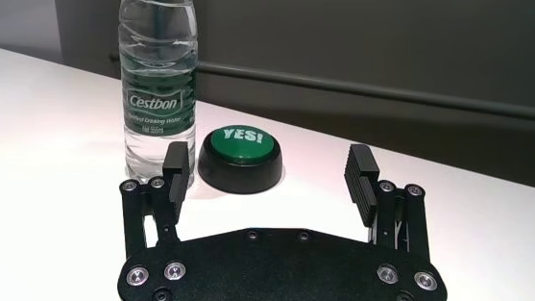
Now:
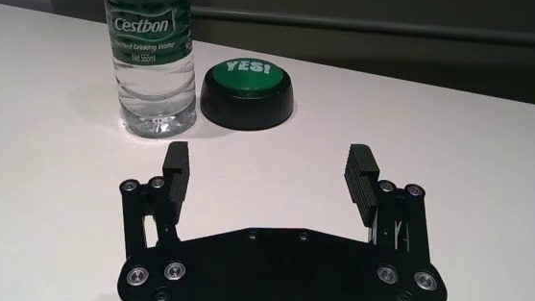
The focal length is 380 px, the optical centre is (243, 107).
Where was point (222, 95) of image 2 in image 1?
[219, 162]
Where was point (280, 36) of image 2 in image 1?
[273, 90]
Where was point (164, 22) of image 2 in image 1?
[173, 101]
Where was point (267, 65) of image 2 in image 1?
[260, 134]
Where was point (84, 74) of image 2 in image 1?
[90, 129]
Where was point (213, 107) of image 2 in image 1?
[210, 170]
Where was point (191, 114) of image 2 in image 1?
[189, 177]
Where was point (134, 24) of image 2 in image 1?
[147, 102]
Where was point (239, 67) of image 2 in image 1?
[235, 136]
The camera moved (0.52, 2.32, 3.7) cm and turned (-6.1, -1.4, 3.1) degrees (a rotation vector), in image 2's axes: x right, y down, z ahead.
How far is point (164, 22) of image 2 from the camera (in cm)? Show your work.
In image 1: (173, 101)
Lens distortion: small
With the camera's turn undone = (173, 101) rotated by (6.1, 1.4, -3.1) degrees = (181, 64)
Disparity in y = 64 - 22 = 42 px
Pixels from centre = 64 - 107 = -43 px
Depth = (focal length × move down - pixels from centre × move ahead) / disparity = (380 × 2.32 - (-43) × 3.7) / 42 = (881.6 - (-159.1)) / 42 = 1040.7 / 42 = 24.8 cm
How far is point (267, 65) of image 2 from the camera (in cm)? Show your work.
In image 1: (260, 134)
Lens distortion: small
With the camera's turn undone = (260, 134) rotated by (6.1, 1.4, -3.1) degrees = (270, 92)
Disparity in y = 92 - 65 = 27 px
Pixels from centre = 92 - 107 = -15 px
Depth = (focal length × move down - pixels from centre × move ahead) / disparity = (380 × 2.32 - (-15) × 3.7) / 27 = (881.6 - (-55.5)) / 27 = 937.1 / 27 = 34.7 cm
